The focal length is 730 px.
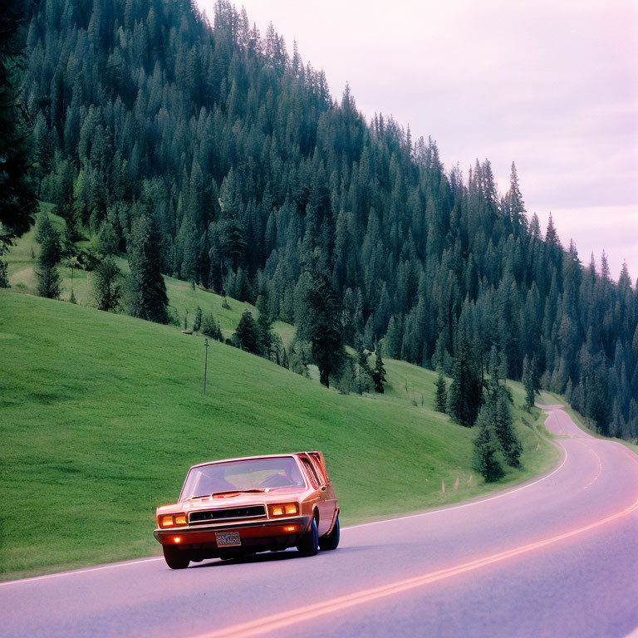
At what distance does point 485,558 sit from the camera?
9930mm

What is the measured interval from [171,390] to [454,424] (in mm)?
36097

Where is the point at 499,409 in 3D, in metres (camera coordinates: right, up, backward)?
(17.21, -8.59, -69.44)

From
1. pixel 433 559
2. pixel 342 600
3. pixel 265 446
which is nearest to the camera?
pixel 342 600

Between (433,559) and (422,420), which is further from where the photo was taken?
(422,420)

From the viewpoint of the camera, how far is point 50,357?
4972 centimetres

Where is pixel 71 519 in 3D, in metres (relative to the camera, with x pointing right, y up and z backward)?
(-8.19, -6.62, -24.06)

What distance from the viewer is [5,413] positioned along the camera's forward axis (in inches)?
1490

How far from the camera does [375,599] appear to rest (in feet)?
23.6

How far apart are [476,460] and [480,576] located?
153ft

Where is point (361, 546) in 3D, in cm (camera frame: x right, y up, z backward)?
(77, -410, -1315)

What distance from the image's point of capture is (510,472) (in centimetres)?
5772

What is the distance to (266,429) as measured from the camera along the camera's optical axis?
49438mm

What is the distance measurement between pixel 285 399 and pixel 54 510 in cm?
3433

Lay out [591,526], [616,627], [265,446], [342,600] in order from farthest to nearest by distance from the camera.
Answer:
[265,446], [591,526], [342,600], [616,627]

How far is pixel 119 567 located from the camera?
1248cm

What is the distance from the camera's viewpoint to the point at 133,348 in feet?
195

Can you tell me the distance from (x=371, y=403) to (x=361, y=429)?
14464 millimetres

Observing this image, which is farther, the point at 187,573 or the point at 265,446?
the point at 265,446

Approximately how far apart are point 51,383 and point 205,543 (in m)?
37.3

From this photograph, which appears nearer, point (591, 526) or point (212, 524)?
point (212, 524)

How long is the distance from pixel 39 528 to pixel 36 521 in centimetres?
102

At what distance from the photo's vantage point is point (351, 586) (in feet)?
26.5
